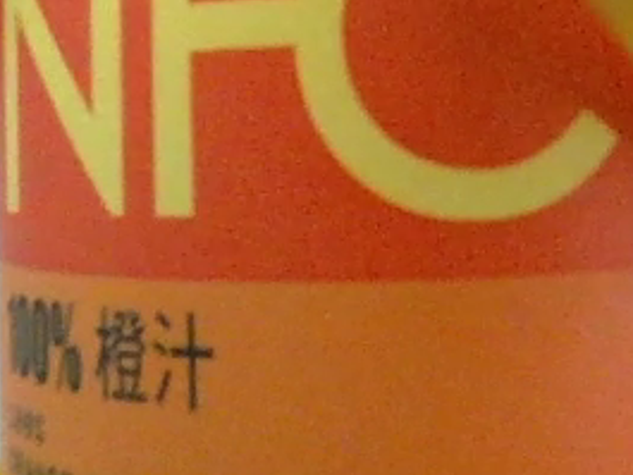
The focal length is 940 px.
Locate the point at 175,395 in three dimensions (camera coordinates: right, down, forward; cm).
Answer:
(-0.7, 0.8, 5.0)

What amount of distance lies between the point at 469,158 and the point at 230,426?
0.060ft

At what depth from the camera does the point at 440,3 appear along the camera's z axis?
0.158 feet

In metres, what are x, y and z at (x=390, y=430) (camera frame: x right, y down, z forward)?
(0.004, 0.009, 0.047)

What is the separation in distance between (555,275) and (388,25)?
1.6 centimetres

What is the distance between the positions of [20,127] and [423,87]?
0.024 metres

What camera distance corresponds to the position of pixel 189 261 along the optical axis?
4.9 cm

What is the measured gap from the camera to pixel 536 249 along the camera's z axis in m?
0.049

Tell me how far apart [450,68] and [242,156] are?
12mm

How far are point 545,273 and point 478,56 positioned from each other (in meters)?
0.012

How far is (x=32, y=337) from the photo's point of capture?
0.058 meters

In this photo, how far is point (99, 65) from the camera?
0.050 meters

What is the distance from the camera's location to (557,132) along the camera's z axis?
0.049m

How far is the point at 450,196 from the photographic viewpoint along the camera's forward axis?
4.9 cm

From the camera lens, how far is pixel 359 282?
0.157 ft

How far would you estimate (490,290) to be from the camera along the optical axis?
0.158 feet

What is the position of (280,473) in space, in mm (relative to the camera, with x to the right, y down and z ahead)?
(-2, 12, 48)
